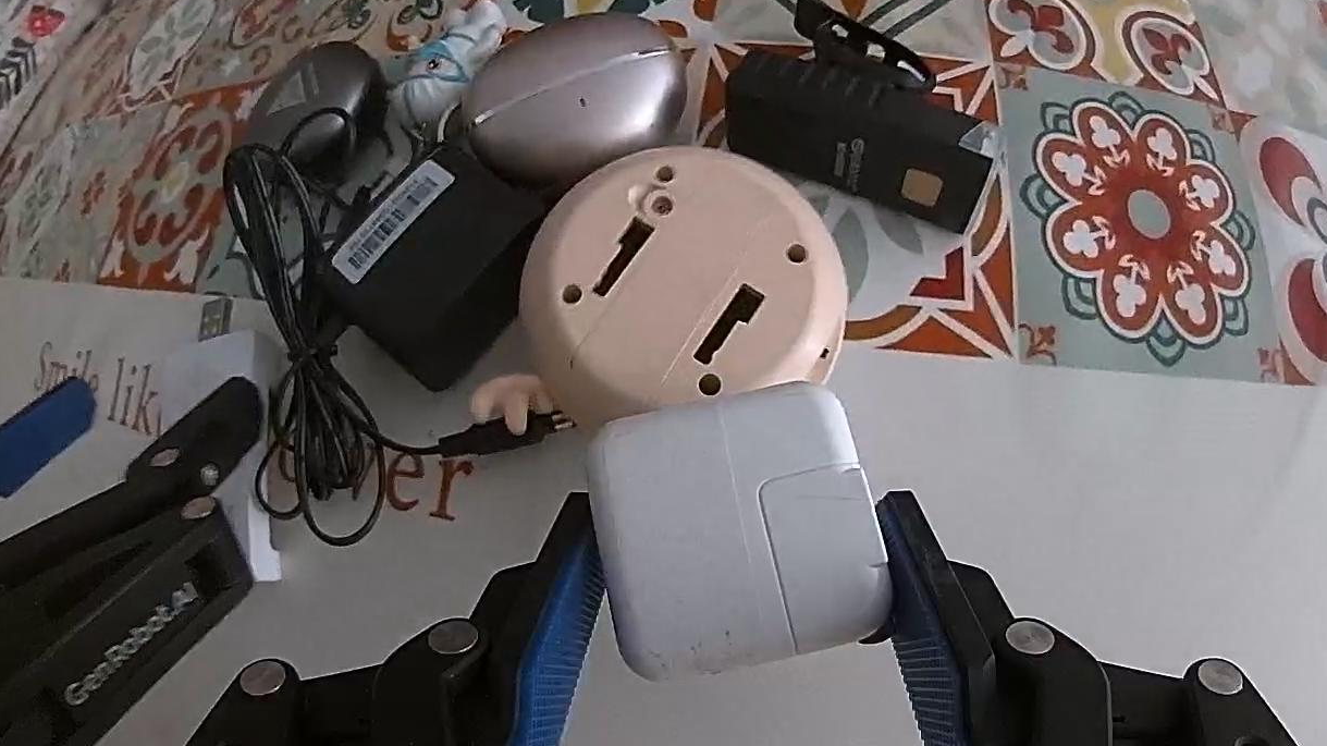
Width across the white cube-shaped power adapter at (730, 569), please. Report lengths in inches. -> roughly 1.7in
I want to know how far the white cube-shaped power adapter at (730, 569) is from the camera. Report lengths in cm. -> roughly 9.7cm
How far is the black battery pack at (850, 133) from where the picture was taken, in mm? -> roughly 160mm
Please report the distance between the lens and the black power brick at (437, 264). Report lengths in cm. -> roughly 15.0cm
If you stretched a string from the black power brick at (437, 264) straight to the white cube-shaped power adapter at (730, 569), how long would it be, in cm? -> roughly 10.4cm
